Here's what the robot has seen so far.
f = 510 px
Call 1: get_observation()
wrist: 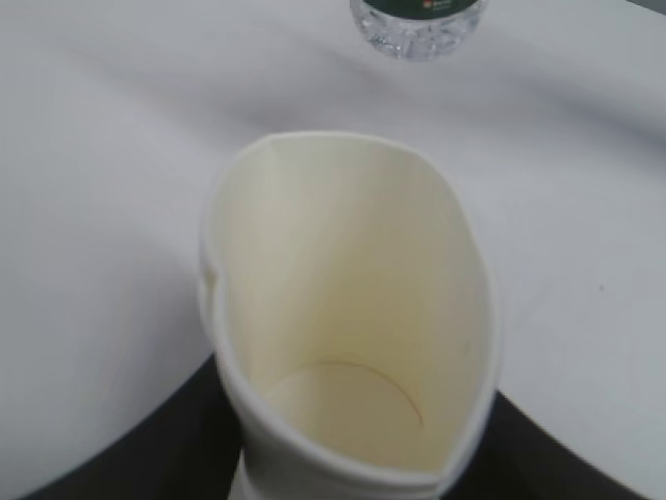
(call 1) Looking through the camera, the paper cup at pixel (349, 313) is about 16 cm away.
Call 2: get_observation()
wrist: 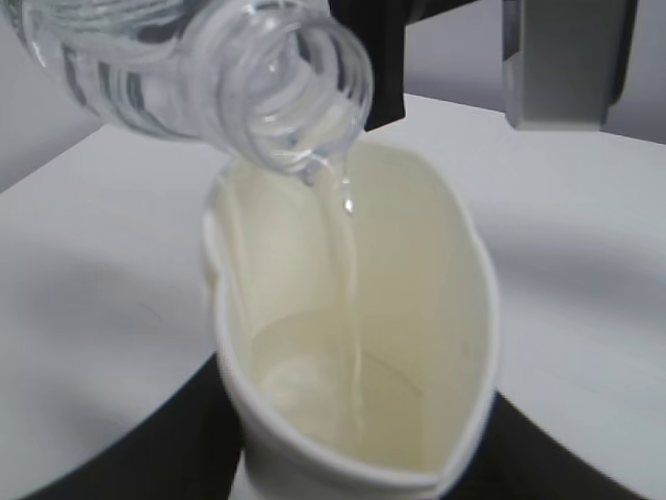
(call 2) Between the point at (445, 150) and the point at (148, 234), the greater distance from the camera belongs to the point at (445, 150).
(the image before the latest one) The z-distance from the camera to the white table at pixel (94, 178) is 25 cm.
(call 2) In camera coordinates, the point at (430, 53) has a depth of 64 cm.
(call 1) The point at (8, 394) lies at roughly 18 cm from the camera.
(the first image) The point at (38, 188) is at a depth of 24 cm.
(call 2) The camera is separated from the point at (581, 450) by 29 cm.
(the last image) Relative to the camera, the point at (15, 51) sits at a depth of 46 cm.
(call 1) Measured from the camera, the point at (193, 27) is 38 cm away.
